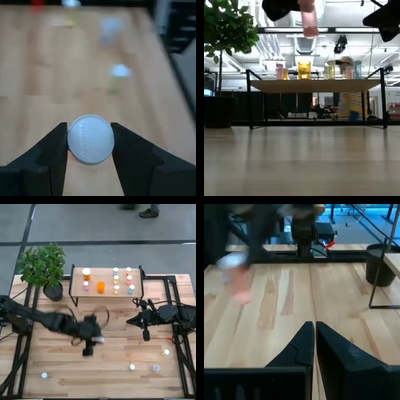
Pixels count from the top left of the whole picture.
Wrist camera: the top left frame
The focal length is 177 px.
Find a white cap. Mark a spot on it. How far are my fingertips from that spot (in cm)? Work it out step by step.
Where the fingertips would meet: at (89, 130), depth ≈ 11.0 cm
White cap: at (91, 139), depth ≈ 9.1 cm
Forward = object depth - fingertip depth = 9.1 - 11.0 = -1.9 cm
Right of the fingertips ≈ -0.1 cm
Down from the fingertips ≈ 0.2 cm
Straight-line distance = √(forward² + right² + down²) = √((-1.9)² + (-0.1)² + 0.2²) = 1.9 cm
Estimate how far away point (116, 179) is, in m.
0.282
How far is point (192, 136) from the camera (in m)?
0.325
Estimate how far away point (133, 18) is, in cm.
46.9
